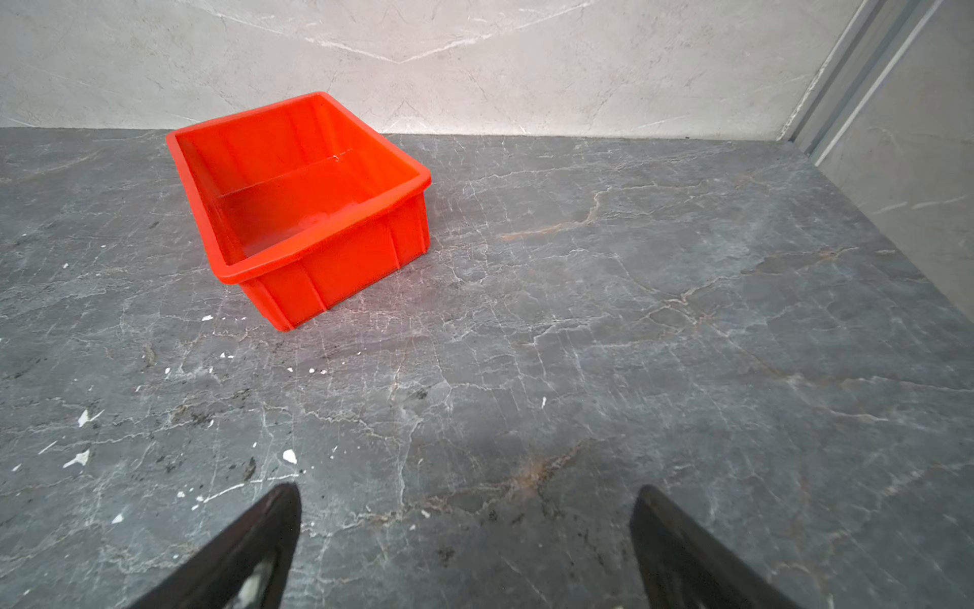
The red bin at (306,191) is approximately 129 mm in width.
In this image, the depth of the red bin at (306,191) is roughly 316 mm.
